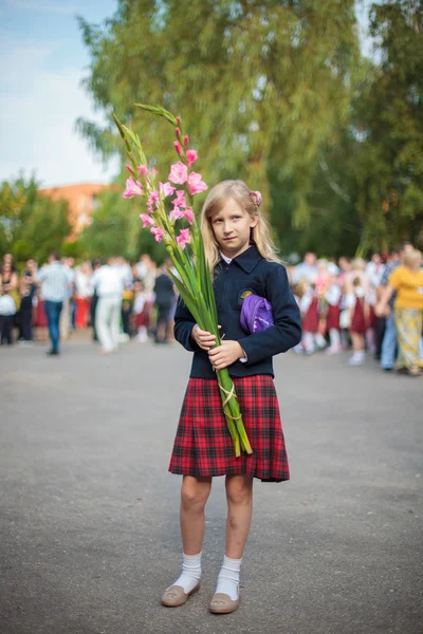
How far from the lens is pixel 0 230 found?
4188 centimetres

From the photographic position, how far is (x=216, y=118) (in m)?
22.3

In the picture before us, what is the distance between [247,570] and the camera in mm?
3758

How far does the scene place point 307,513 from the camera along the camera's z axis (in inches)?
184

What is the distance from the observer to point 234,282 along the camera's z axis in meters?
3.47

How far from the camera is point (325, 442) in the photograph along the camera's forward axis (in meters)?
6.84

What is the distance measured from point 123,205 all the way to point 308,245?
11949mm

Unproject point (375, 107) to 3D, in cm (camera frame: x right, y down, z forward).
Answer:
(519, -662, 2494)

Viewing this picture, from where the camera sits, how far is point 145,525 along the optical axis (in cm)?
444

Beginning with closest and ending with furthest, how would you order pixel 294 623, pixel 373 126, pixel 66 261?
pixel 294 623
pixel 66 261
pixel 373 126

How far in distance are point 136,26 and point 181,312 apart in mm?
20342

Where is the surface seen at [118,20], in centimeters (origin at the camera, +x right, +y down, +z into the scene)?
(-275, -880, 2345)

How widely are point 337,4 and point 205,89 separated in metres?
4.15

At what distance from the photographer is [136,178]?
332 centimetres

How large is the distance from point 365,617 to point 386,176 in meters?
23.4

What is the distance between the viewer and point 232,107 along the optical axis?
21453 mm

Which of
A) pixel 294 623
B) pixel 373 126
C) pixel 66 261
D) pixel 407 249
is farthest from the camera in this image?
pixel 373 126

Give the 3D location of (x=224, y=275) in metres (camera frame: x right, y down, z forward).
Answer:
(0.06, -0.19, 3.53)

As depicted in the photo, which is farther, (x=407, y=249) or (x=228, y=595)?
(x=407, y=249)

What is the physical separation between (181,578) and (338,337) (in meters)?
14.3

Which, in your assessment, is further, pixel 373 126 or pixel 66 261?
pixel 373 126

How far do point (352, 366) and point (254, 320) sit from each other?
10745 millimetres

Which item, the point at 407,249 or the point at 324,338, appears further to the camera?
the point at 324,338
